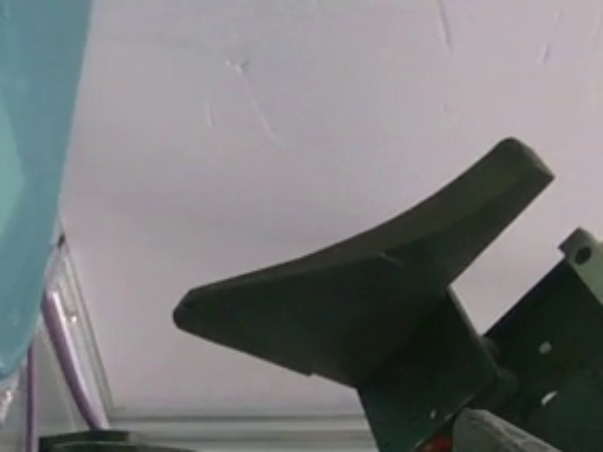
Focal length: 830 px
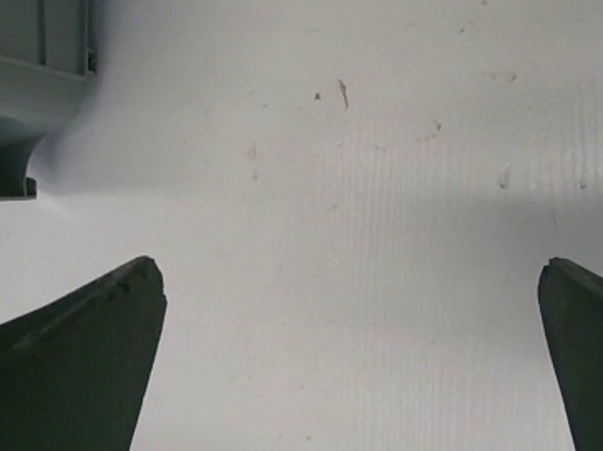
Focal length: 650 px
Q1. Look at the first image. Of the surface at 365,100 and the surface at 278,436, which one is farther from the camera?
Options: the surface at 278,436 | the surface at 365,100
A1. the surface at 278,436

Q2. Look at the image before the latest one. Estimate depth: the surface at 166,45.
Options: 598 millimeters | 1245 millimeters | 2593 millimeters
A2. 598 millimeters

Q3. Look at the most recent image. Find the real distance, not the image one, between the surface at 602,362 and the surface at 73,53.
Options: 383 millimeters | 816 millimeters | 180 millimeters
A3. 383 millimeters

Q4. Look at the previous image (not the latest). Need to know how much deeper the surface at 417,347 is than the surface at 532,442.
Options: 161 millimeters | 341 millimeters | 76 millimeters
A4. 161 millimeters

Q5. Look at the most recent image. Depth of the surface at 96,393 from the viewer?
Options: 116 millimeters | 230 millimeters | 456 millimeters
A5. 116 millimeters

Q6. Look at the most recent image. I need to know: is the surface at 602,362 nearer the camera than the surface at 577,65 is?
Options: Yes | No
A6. Yes

